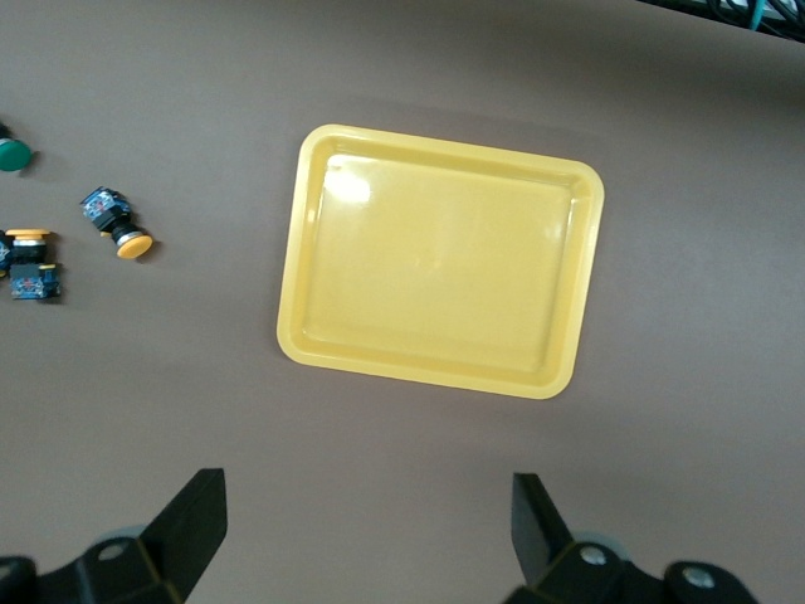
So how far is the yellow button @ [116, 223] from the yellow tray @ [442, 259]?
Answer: 36.6 cm
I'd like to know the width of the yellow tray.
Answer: 34.0 cm
